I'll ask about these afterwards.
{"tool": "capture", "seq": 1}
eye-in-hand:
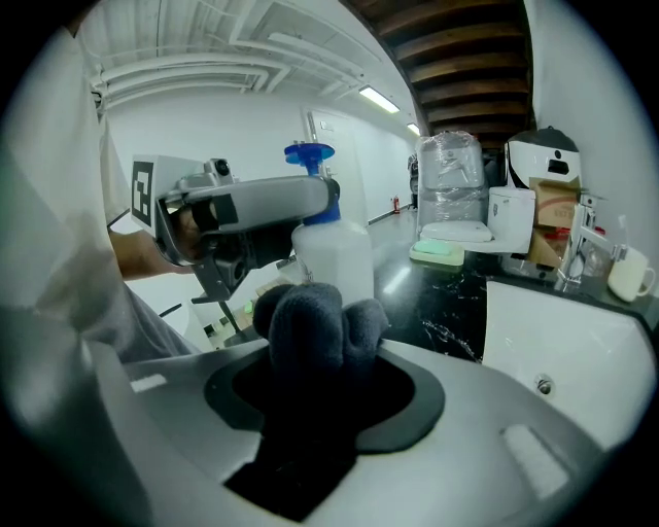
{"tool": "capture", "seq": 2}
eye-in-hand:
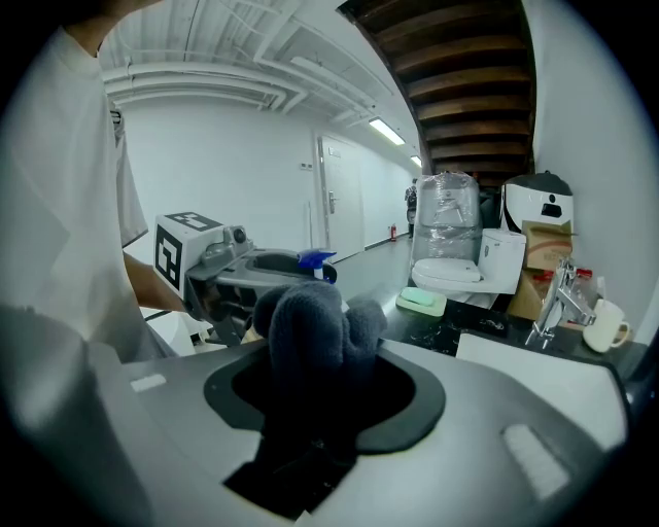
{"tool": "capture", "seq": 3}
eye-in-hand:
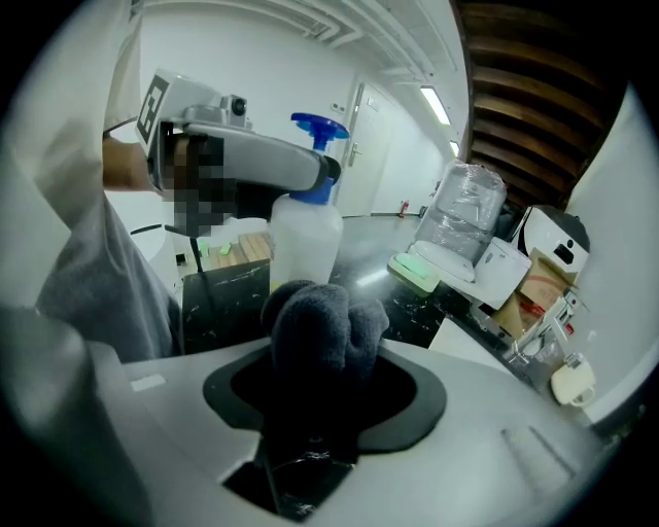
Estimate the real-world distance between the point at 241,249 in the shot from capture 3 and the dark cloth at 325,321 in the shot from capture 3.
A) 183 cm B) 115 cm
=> A
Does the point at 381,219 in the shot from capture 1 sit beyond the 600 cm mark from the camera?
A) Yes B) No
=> B
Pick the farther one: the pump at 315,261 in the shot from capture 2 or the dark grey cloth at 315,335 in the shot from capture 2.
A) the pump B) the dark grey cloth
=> A
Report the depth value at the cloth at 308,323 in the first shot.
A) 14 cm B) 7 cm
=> B
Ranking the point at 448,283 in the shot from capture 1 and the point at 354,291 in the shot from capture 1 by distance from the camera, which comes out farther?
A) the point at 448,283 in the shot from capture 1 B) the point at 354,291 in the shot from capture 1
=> A
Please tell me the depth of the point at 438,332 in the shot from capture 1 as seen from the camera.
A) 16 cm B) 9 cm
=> A
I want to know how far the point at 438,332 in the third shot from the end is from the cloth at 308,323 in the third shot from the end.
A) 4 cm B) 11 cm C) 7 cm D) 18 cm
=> D
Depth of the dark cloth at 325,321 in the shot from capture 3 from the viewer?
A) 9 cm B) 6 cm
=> B
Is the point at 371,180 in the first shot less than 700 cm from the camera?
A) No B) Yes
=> B
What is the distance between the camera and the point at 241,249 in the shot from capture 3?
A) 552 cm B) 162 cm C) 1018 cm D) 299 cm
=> B
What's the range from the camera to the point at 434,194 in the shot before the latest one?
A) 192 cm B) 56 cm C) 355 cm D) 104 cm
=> D
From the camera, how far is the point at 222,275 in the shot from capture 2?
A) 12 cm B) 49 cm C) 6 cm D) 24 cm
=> A
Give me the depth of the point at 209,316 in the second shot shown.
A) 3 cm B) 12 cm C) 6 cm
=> B
